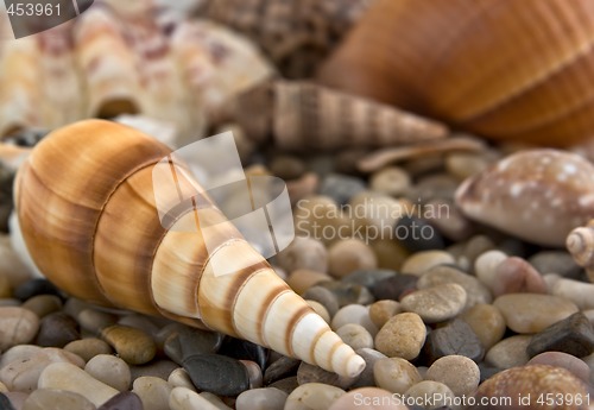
> Compute the depth of the smooth pebble at column 402, row 336 in camera coordinates. Answer in centimetres. Just the number.
22.4
> How much length does the gray pebble at column 436, row 302 have, in centimetres? Just the number.
1.4
> How long do you think the round stone at column 532, row 310 is, in centimetres? Just the number.
1.7
> Width of the spiral seashell at column 155, row 258 please. Answer in centimetres. Just the number.
3.0
> Quick question, how long is the wet stone at column 217, row 373, in centimetres? Just the number.
1.3
